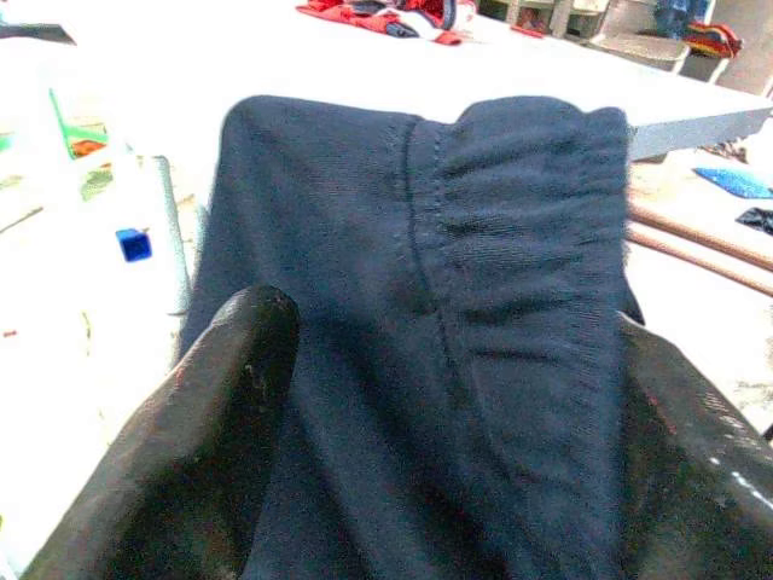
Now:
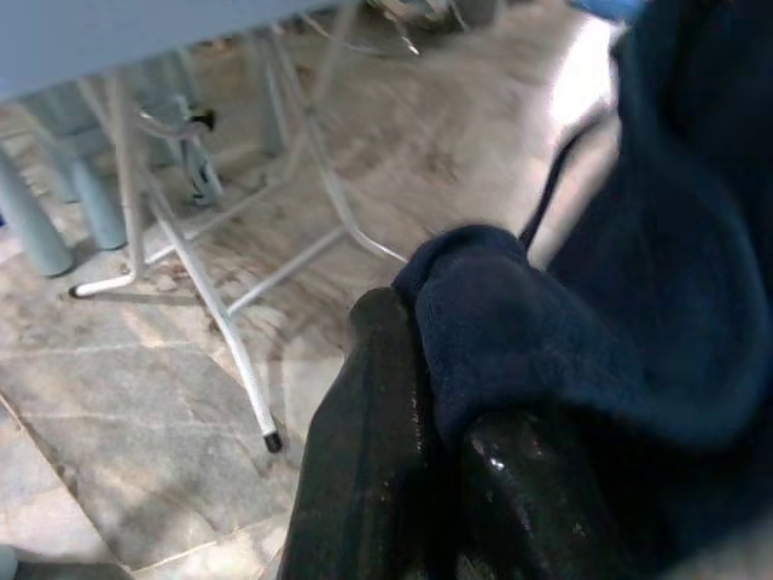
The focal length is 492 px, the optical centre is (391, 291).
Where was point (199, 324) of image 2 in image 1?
hidden
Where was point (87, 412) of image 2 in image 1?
hidden
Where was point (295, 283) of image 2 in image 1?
hidden
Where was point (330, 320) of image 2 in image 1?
hidden
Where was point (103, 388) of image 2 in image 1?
hidden
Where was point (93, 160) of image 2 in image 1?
hidden
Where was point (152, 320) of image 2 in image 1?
hidden
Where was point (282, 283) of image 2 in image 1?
hidden
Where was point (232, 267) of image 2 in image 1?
hidden
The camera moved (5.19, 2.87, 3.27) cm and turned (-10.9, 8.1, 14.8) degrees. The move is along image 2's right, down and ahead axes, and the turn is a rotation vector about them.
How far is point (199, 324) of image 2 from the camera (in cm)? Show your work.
Same point in image 1: hidden, so can't triangulate
Depth ≈ 100.9 cm
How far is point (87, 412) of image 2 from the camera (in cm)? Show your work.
Same point in image 1: hidden, so can't triangulate
Depth ≈ 86.9 cm
